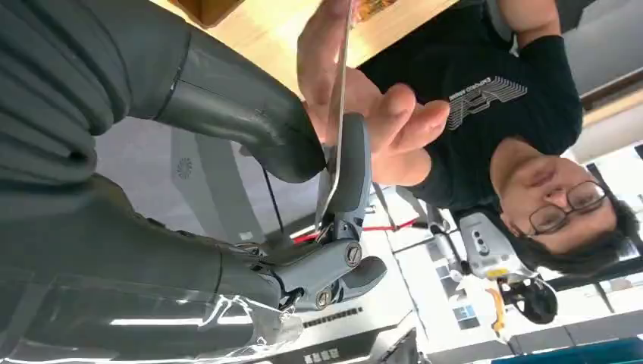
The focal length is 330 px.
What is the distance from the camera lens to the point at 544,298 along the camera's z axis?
5.832ft

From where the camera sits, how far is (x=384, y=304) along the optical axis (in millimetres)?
5723

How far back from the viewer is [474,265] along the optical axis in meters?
1.85

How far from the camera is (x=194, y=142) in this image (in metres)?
1.36

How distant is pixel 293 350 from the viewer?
604.5cm

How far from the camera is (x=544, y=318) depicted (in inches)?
68.87
